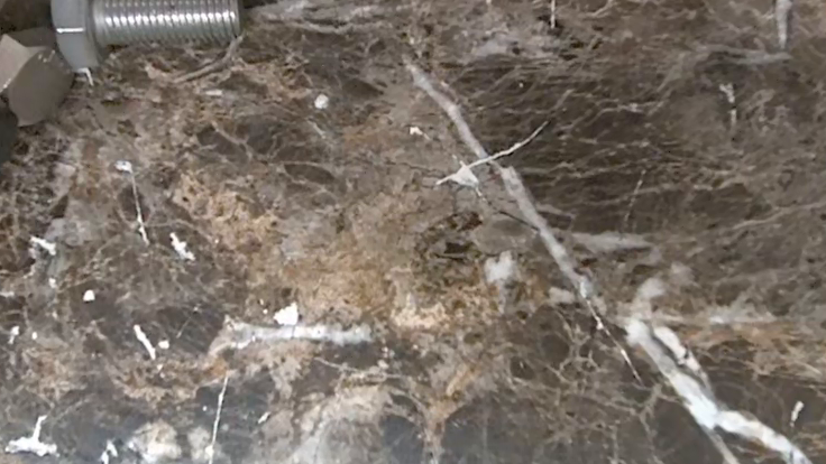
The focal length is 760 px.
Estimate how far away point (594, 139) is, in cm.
21.6
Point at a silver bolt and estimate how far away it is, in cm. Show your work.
Location: (103, 17)
Edge pixels: (53, 24), (240, 24)
Size in pixels = 240 − 53 = 187 px
Real size ≈ 5.0 cm
Distance = focal length × real size ÷ size in pixels = 760 × 5.0 ÷ 187 = 20.3 cm
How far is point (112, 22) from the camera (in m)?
0.210
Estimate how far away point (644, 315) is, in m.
0.211
